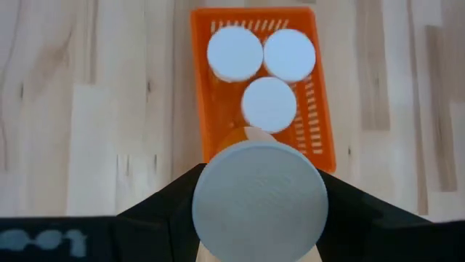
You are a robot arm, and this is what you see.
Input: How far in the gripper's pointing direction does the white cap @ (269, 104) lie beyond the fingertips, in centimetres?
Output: 8.8 centimetres
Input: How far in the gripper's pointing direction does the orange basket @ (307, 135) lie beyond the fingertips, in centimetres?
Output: 12.5 centimetres
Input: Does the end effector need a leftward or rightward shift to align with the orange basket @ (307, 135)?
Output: right
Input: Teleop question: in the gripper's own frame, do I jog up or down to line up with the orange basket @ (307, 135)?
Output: down
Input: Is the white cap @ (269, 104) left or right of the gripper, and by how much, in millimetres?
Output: 17 millimetres to the right
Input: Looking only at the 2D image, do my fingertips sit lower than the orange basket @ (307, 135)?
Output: yes
